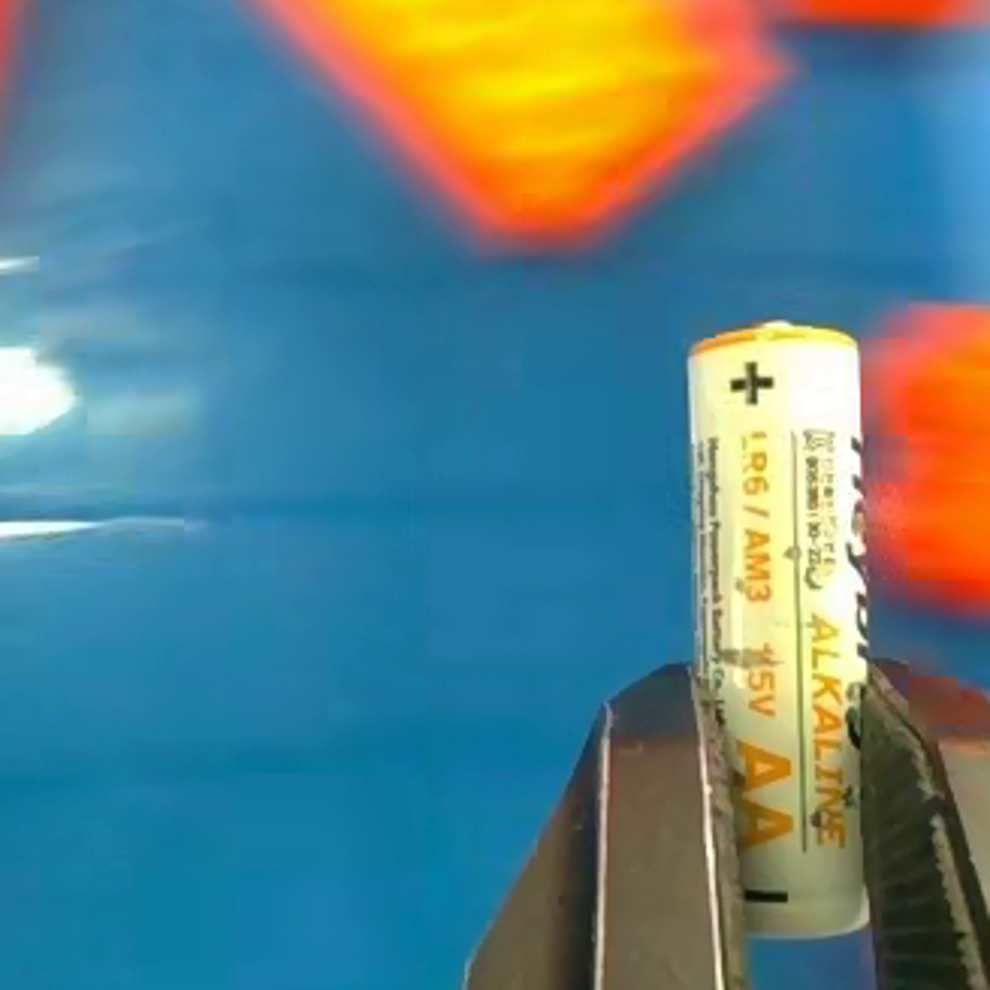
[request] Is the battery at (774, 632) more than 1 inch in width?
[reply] No
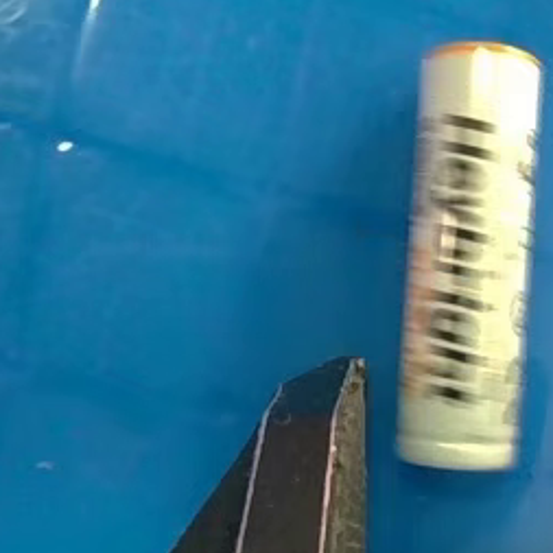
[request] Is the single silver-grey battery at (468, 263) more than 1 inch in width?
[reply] No
